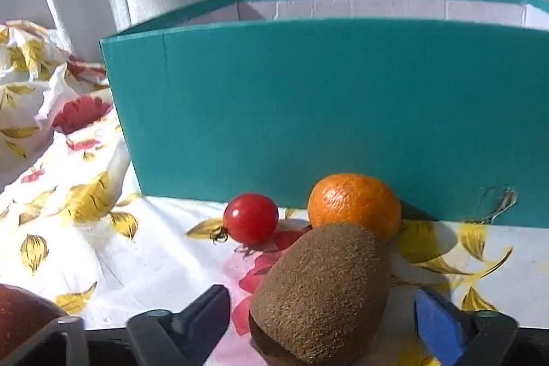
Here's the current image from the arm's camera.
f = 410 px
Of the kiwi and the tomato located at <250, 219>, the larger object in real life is the kiwi.
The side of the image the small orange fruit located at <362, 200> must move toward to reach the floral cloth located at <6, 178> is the left.
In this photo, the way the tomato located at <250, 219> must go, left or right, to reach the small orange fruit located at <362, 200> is right.
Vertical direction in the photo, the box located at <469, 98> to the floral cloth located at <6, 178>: down.
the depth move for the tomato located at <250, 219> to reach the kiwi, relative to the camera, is closer
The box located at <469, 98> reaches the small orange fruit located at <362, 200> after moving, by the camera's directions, 4.9 cm to the left, 4.6 cm down and 0.8 cm forward.
